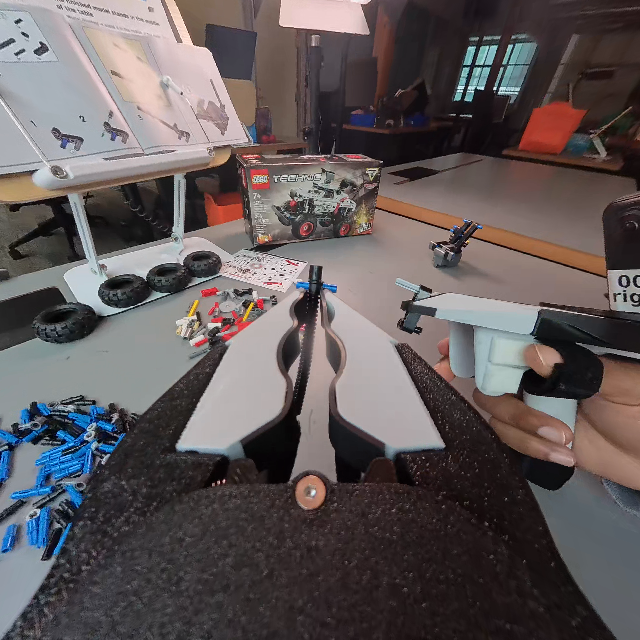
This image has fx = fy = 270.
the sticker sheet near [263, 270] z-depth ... 45.7 centimeters.
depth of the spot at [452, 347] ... 19.5 centimeters.
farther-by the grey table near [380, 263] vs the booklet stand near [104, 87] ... 20.8 centimeters.
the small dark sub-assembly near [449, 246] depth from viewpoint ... 48.1 centimeters.
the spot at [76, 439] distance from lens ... 21.7 centimeters.
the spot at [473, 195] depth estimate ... 78.6 centimeters.
